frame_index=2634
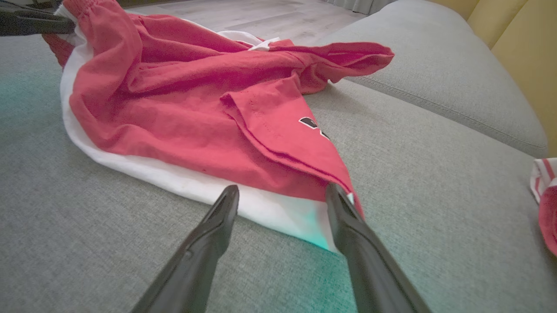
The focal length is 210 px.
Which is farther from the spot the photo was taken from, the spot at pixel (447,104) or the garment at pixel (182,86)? spot at pixel (447,104)
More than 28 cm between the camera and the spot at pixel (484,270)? no
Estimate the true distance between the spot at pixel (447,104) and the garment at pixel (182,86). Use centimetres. 45.4
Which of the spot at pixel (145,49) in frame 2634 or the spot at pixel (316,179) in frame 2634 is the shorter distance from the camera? spot at pixel (316,179) in frame 2634
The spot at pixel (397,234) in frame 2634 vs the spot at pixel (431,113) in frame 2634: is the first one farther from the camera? no
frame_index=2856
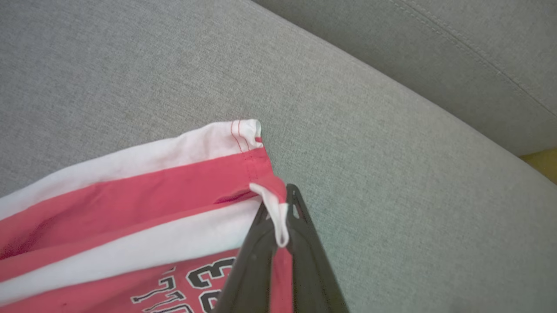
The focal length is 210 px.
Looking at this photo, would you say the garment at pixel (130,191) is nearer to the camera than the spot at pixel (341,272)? yes
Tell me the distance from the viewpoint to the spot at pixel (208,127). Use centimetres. 14.6
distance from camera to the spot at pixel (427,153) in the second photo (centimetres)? 17.9
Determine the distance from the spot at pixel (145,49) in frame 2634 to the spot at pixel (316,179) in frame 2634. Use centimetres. 18.7
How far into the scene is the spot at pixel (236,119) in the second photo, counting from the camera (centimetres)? 15.4
